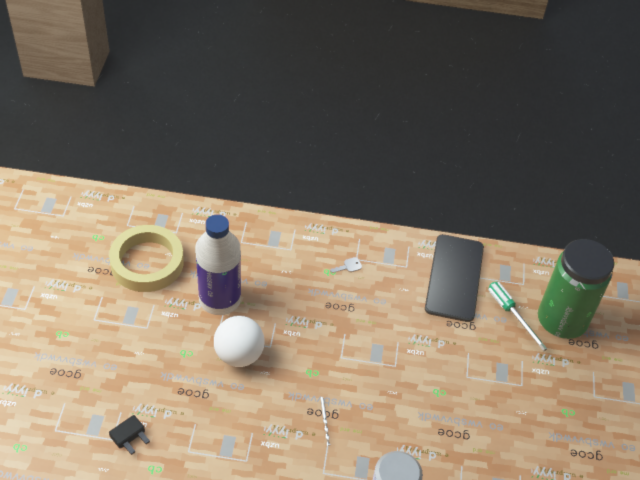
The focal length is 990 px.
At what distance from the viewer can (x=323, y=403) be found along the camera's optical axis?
1286mm

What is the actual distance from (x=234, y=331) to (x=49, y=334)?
0.261m

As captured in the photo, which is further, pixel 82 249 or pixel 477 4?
pixel 477 4

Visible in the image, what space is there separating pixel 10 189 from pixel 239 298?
1.332 feet

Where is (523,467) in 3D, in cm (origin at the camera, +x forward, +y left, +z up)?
(124.9, -25.7, -28.7)

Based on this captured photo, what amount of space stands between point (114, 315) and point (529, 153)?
149.4 cm

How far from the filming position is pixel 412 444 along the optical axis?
1.261 m

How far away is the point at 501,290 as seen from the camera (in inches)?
55.09

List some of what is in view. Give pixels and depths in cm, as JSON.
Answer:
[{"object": "phone", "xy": [454, 278], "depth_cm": 142.1}, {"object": "key", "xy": [348, 266], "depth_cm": 143.1}]

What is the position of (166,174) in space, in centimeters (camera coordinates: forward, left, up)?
(244.5, 37.9, 16.2)

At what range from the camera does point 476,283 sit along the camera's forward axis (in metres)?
1.418

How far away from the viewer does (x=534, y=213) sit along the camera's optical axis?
2432 mm

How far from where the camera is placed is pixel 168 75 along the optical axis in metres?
2.670

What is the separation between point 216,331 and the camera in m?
1.296

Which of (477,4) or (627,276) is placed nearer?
(627,276)

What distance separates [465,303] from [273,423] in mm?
327

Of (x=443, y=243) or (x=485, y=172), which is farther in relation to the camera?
(x=485, y=172)

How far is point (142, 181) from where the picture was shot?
95.52 inches
